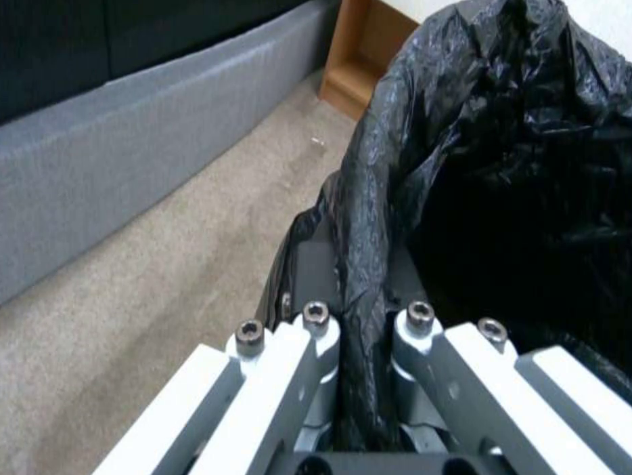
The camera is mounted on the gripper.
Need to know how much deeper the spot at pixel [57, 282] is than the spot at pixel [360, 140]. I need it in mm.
The gap is 353 mm.
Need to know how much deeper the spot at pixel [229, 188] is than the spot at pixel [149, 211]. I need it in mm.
The gap is 101 mm.
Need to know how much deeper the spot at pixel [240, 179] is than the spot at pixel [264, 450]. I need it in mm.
The gap is 666 mm.
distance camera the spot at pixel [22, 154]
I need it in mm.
The spot at pixel [22, 154] sits about 371 mm away.
